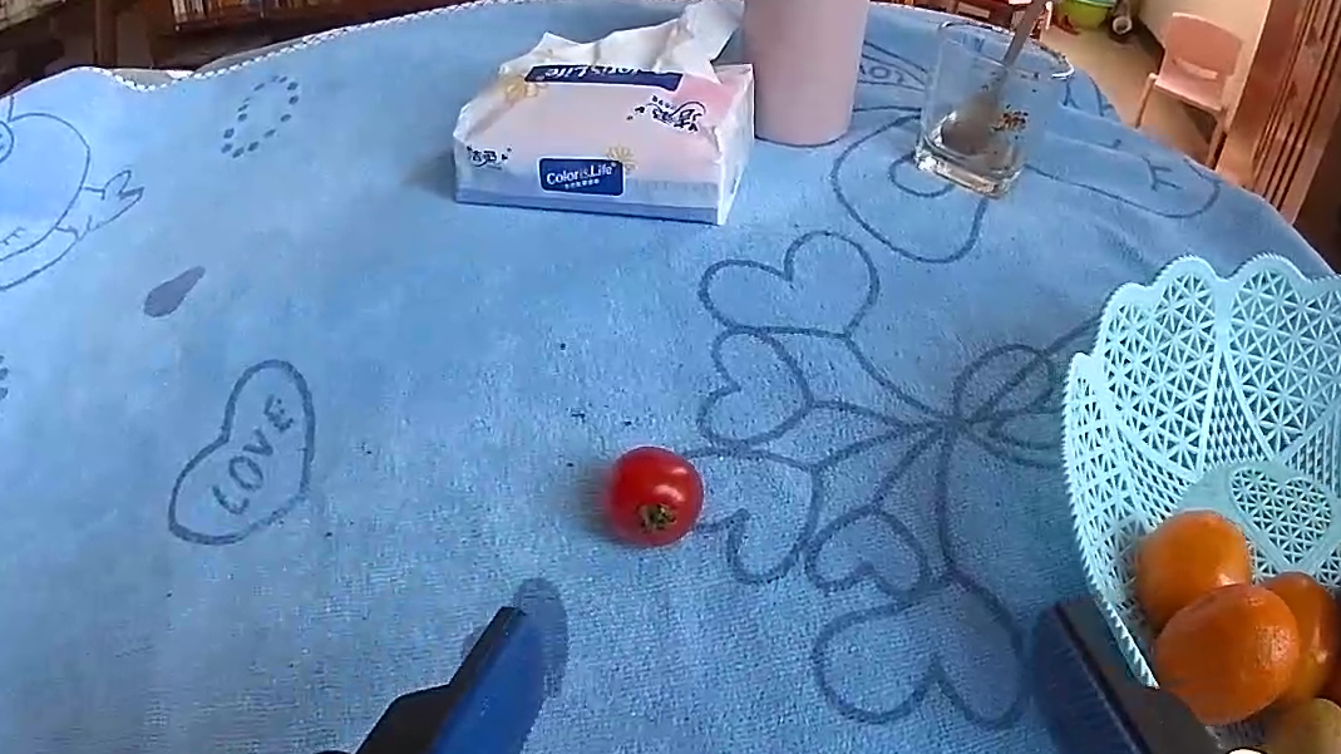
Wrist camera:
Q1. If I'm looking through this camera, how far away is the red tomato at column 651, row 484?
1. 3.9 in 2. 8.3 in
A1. 2. 8.3 in

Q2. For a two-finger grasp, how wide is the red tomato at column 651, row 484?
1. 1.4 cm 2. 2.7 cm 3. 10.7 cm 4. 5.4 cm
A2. 2. 2.7 cm

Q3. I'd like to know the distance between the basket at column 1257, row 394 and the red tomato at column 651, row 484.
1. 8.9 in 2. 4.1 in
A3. 1. 8.9 in

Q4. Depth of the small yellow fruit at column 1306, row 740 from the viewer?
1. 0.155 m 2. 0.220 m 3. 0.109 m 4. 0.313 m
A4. 1. 0.155 m

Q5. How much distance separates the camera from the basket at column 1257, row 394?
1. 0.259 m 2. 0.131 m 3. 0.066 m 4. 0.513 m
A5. 1. 0.259 m

